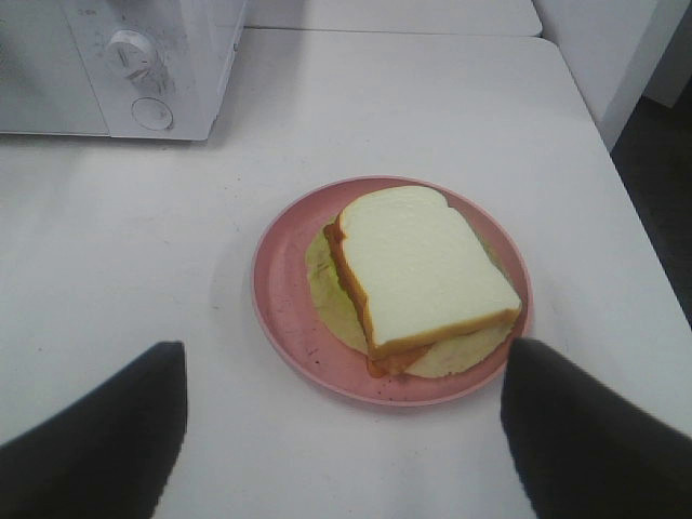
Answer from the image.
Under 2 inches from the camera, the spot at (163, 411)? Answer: No
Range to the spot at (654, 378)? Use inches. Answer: 15.3 inches
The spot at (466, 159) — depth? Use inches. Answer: 21.2 inches
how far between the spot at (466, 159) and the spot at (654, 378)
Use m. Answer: 0.253 metres
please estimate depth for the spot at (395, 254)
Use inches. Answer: 15.2 inches
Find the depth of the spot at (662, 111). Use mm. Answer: 1896 millimetres
